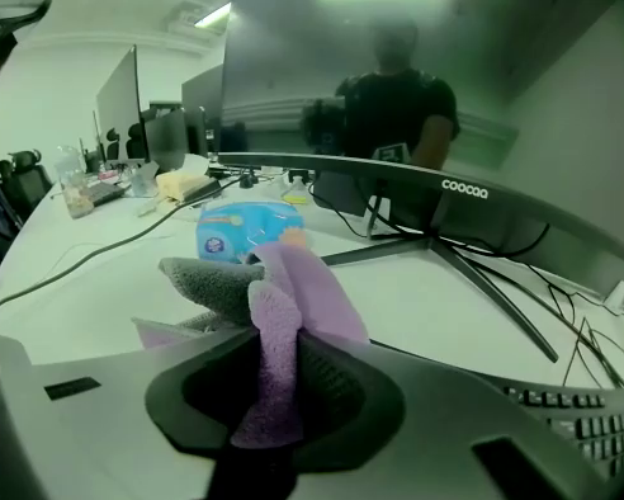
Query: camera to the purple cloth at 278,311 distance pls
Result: About 0.098 meters
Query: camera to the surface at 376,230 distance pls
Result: About 0.327 meters
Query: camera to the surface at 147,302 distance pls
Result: About 0.157 meters
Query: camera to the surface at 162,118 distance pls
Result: About 0.475 meters
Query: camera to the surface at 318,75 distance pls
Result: About 0.164 meters
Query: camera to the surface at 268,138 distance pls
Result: About 0.216 meters
